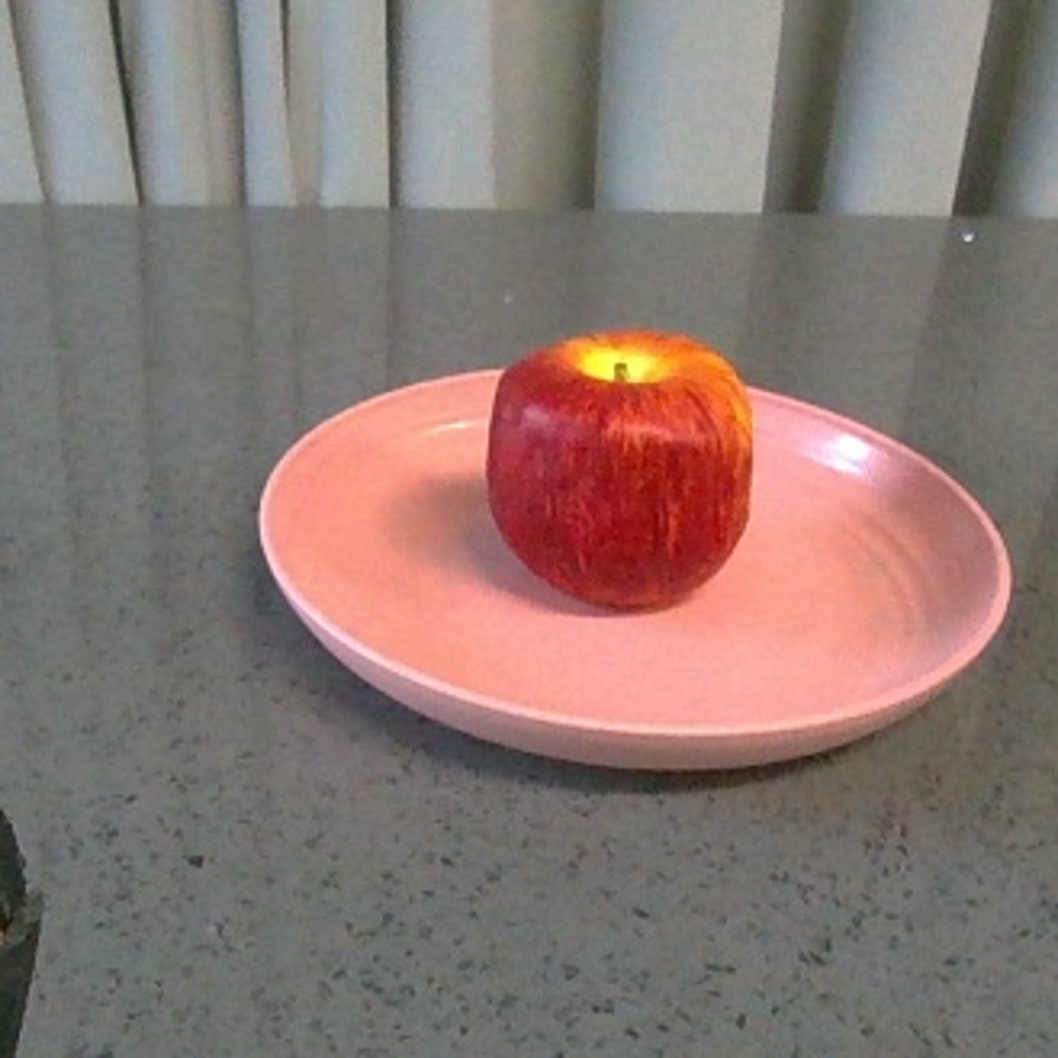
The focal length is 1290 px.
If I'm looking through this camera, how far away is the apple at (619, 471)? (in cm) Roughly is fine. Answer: 31 centimeters
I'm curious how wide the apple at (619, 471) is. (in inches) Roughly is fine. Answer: 3 inches
